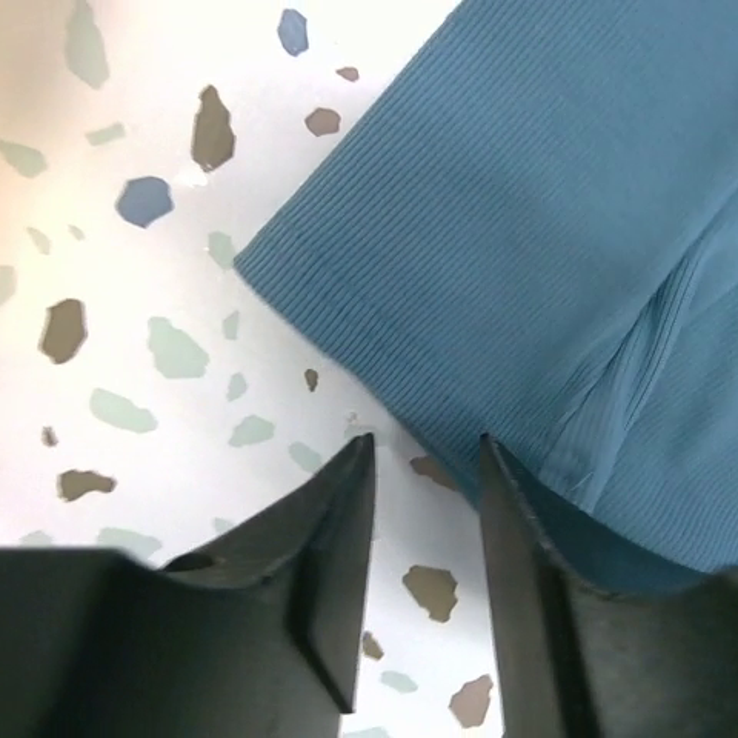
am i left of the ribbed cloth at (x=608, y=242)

Yes.

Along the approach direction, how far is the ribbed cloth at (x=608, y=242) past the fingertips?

Approximately 4.1 centimeters.

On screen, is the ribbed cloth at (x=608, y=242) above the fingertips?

Yes.

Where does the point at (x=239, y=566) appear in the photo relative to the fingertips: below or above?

Below.

